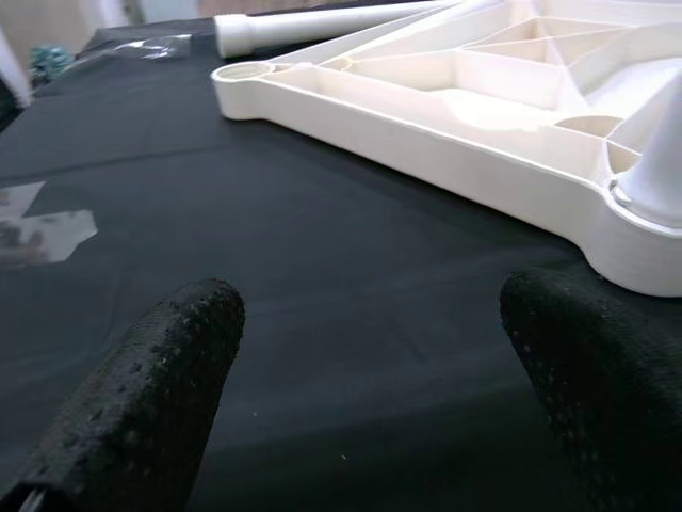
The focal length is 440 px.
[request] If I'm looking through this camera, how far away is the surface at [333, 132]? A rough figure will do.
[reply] About 33 cm
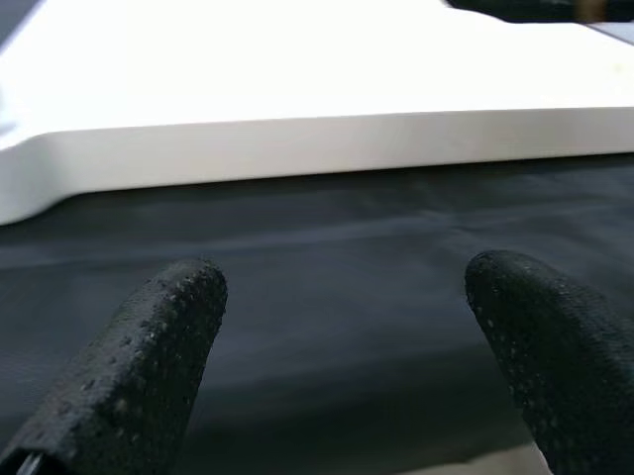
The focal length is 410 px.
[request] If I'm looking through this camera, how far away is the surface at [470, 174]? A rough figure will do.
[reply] About 26 cm
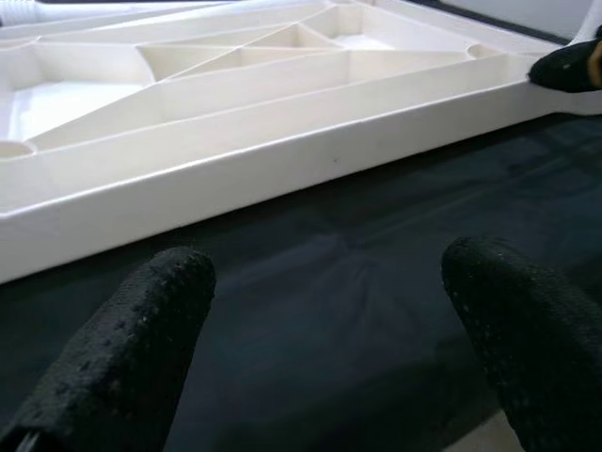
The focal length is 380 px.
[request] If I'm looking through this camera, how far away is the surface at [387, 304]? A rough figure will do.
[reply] About 17 cm
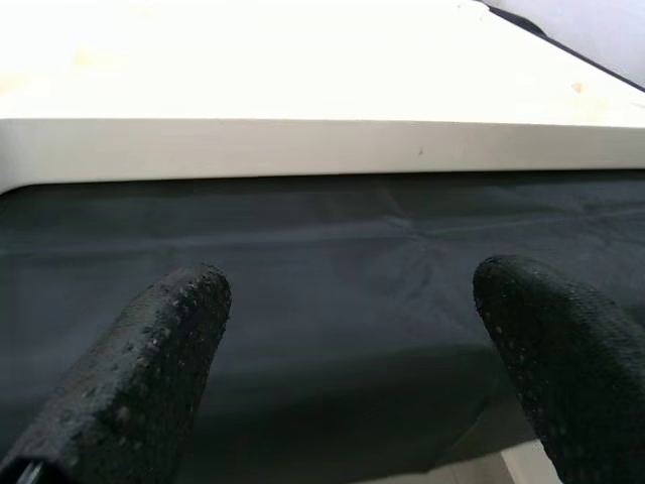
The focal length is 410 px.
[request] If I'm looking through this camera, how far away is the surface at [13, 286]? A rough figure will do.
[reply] About 15 cm
